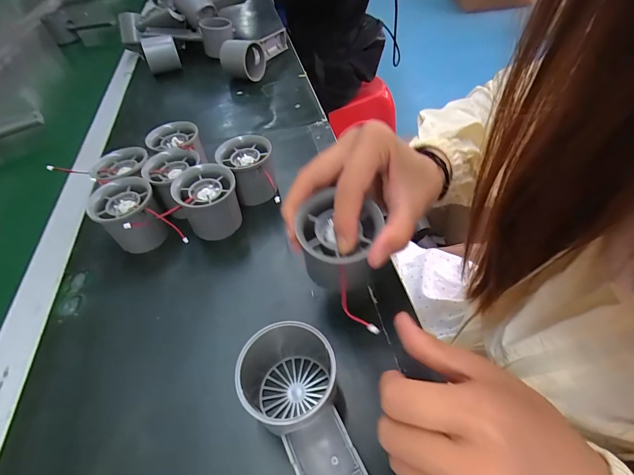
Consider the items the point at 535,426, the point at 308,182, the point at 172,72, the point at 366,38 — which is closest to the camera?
the point at 535,426

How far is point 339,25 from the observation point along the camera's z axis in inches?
33.61

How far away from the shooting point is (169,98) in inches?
22.10

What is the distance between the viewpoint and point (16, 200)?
0.539m

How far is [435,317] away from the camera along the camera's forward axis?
1.481 ft

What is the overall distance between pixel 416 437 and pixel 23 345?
0.308 m

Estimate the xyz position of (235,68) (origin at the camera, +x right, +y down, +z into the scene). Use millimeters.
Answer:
(-133, -277, 543)

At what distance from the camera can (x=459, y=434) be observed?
13.6 cm

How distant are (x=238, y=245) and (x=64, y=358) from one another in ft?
0.534

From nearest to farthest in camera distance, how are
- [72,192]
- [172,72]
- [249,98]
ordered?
[72,192] < [249,98] < [172,72]

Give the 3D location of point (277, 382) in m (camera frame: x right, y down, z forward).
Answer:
(-0.028, 0.103, 0.234)

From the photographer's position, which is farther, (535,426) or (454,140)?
(454,140)

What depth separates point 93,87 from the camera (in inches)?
35.11

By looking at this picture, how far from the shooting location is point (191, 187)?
0.312 metres

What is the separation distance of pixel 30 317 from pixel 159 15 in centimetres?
54.9

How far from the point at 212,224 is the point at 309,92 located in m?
0.295

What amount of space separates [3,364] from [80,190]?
0.179 metres

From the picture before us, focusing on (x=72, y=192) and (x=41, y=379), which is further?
(x=72, y=192)

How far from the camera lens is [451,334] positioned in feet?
1.426

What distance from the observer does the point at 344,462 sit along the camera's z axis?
0.603 ft

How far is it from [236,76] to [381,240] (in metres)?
0.473

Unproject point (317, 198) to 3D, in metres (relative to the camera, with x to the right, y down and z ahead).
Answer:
(0.001, -0.027, 0.226)

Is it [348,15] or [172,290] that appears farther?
[348,15]
